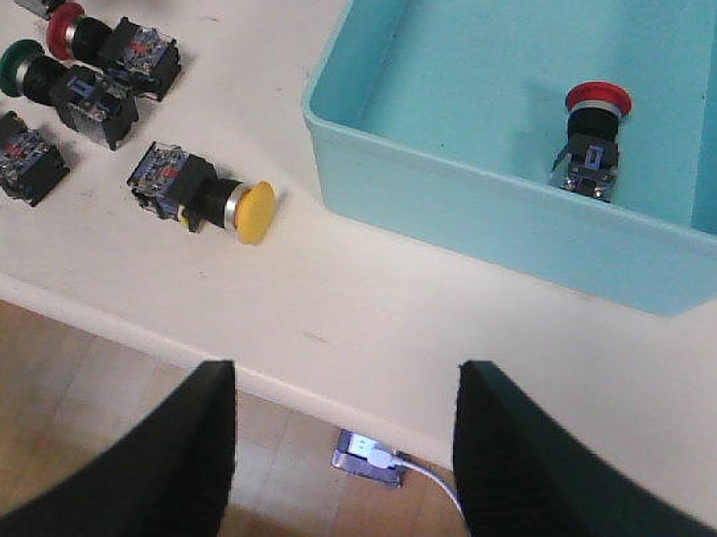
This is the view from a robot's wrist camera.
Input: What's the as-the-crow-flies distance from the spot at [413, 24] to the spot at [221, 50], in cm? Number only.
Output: 13.7
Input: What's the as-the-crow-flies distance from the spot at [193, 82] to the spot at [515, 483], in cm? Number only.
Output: 40.9
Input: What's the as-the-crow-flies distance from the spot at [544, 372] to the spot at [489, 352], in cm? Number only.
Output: 3.2
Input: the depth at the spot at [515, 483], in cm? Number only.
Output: 7.7
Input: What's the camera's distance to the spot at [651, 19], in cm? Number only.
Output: 46.9
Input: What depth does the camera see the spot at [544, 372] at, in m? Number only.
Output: 0.370
